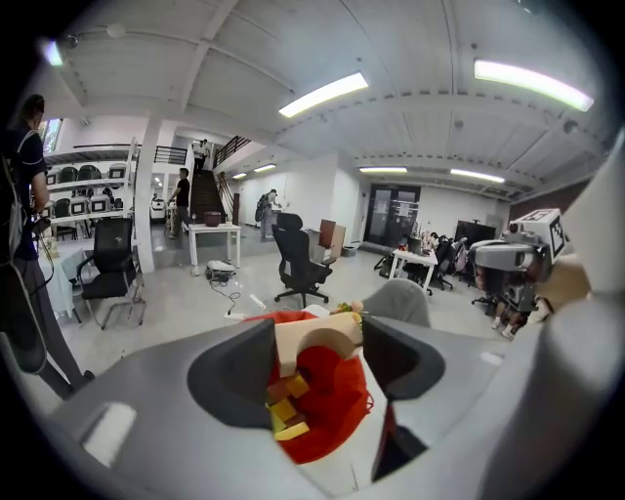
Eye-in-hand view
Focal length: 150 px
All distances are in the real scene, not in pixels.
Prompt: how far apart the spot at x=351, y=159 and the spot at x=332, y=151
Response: It comes to 72.3 cm.

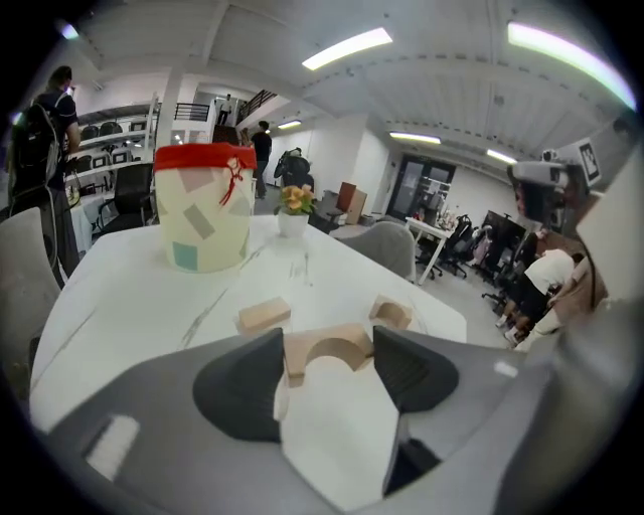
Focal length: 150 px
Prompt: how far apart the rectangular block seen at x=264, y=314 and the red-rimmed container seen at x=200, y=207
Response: It comes to 17.7 cm.

